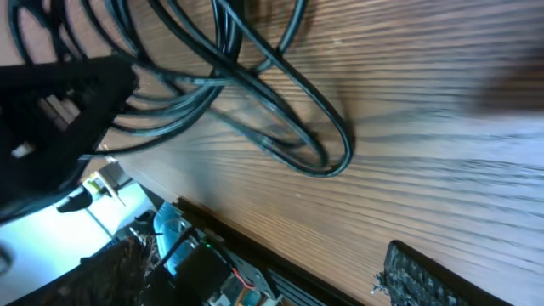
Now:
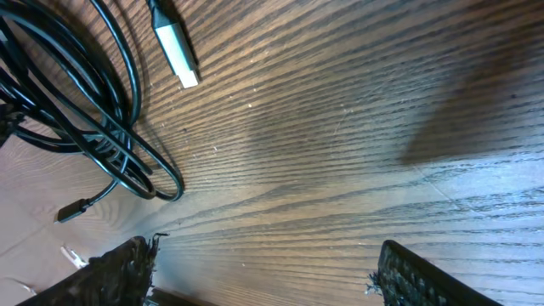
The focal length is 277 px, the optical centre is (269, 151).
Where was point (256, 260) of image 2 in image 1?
[316, 193]
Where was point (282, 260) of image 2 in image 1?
[352, 200]
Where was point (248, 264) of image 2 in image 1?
[304, 196]
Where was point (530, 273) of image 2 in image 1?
out of view
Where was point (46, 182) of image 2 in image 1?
hidden
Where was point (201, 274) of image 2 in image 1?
[240, 194]
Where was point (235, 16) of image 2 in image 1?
out of view
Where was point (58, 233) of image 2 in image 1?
hidden
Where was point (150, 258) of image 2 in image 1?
on the gripper
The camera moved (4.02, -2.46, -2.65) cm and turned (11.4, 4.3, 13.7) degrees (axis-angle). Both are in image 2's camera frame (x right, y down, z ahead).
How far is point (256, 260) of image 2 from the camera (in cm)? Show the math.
In image 1: (316, 193)
Lens distortion: small
With the camera's turn undone = (316, 193) rotated by (-11.4, -4.3, -13.7) degrees = (312, 240)
Parallax in x = 312 − 256 = 56 px
Pixels from centre = 312 − 269 = 43 px
Depth = (focal length × move right − pixels from centre × move ahead) ÷ parallax = (277 × 4.02 − 43 × (-2.65)) ÷ 56 = (1113.54 − (-113.95)) ÷ 56 = 1227.49 ÷ 56 = 21.9 cm
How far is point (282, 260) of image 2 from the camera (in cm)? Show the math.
In image 1: (352, 200)
Lens distortion: small
With the camera's turn undone = (352, 200) rotated by (-11.4, -4.3, -13.7) degrees = (350, 238)
Parallax in x = 350 − 282 = 68 px
Pixels from centre = 350 − 269 = 81 px
Depth = (focal length × move right − pixels from centre × move ahead) ÷ parallax = (277 × 4.02 − 81 × (-2.65)) ÷ 68 = (1113.54 − (-214.65)) ÷ 68 = 1328.19 ÷ 68 = 19.5 cm
